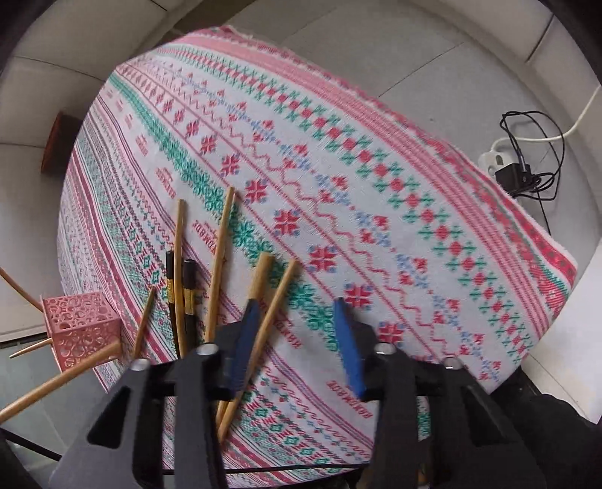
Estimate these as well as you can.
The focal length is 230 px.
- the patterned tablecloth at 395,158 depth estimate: 10.6 cm.
